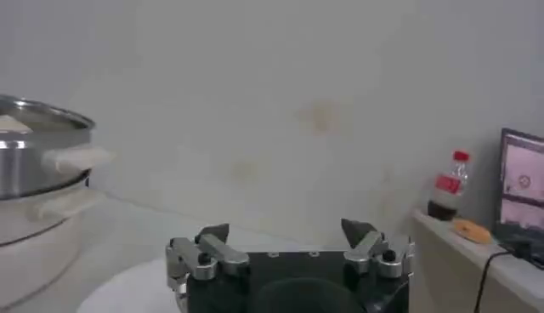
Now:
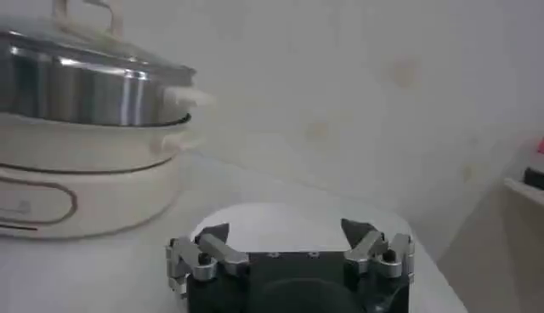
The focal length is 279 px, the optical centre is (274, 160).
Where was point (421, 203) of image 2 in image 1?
[343, 238]
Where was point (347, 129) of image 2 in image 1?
[269, 170]
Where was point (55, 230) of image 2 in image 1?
out of view
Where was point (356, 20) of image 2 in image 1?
[271, 69]
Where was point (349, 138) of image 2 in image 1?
[272, 179]
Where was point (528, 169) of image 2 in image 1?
[430, 202]
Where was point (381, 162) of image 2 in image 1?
[303, 200]
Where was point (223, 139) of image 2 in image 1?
[144, 182]
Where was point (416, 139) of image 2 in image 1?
[334, 178]
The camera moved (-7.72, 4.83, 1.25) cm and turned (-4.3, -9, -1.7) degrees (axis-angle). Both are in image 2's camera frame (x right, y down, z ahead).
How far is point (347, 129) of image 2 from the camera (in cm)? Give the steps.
In image 1: (269, 170)
Lens distortion: small
Corrected for the turn = (269, 170) rotated by (4.3, 9, 1.7) degrees = (313, 150)
Disparity in x = 313 − 347 = -34 px
Pixels from centre = 313 − 274 = 39 px
Depth = (focal length × move right − pixels from centre × move ahead) ÷ disparity = (279 × (-7.72) − 39 × 1.25) ÷ (-34) = (-2153.88 − 48.75) ÷ (-34) = -2202.63 ÷ (-34) = 64.8 cm
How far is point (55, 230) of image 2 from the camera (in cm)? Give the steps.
In image 1: out of view, so can't triangulate
Depth ≈ 31.3 cm
